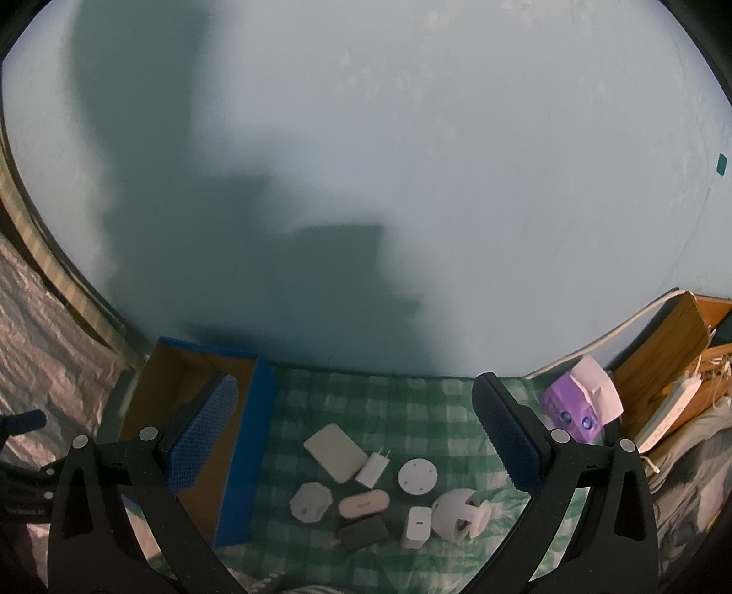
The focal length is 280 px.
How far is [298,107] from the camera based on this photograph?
0.541ft

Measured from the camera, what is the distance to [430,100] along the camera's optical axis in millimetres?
152

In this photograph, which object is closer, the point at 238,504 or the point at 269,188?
the point at 269,188

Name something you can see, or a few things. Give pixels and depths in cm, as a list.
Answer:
- white plug adapter [373, 469]: 33.1 cm
- beige pill-shaped case [364, 503]: 30.8 cm
- round white disc [417, 475]: 33.0 cm
- small white charger block [417, 526]: 26.2 cm
- flat white rectangular case [335, 453]: 36.2 cm

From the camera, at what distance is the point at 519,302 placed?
0.289 metres

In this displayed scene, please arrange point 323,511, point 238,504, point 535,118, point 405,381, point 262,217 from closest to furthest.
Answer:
point 535,118
point 262,217
point 238,504
point 323,511
point 405,381

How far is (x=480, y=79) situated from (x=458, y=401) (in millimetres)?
413

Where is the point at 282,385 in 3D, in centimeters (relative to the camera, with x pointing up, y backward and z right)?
(-14.6, -43.9, -12.0)

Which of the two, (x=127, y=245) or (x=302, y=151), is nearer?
(x=302, y=151)

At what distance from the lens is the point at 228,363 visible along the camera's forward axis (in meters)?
0.405

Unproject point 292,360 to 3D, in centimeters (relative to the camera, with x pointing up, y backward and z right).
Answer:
(-10.4, -45.1, -10.5)

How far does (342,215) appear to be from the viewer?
0.769ft

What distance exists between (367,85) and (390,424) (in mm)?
409

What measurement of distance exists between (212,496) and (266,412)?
0.590 feet

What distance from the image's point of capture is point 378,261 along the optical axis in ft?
0.882

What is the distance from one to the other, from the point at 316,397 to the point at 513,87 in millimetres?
454

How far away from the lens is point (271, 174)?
208mm

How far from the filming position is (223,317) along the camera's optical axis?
386 mm
